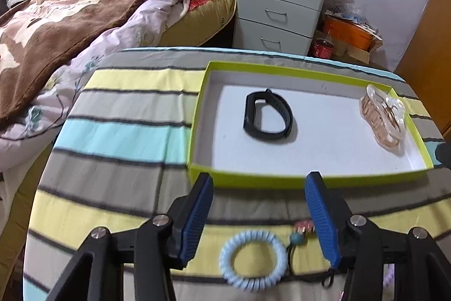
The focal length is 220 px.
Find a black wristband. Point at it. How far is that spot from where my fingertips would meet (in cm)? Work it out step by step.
Where the fingertips would meet: at (257, 177), depth ≈ 13.1 cm
Black wristband: at (272, 99), depth ≈ 26.2 cm
Ahead = object depth - fingertip depth = 26.2 - 13.1 = 13.1 cm
Right of the fingertips ≈ 1.7 cm
Down from the fingertips ≈ -6.0 cm
Straight-line distance = sqrt(ahead^2 + right^2 + down^2) = sqrt(13.1^2 + 1.7^2 + (-6.0)^2) = 14.5 cm
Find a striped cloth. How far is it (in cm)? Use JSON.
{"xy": [114, 170], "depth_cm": 18.2}
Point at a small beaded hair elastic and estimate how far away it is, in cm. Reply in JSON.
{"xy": [250, 284], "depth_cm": 13.7}
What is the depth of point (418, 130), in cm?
29.9
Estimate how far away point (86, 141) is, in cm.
19.5
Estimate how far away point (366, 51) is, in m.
1.10
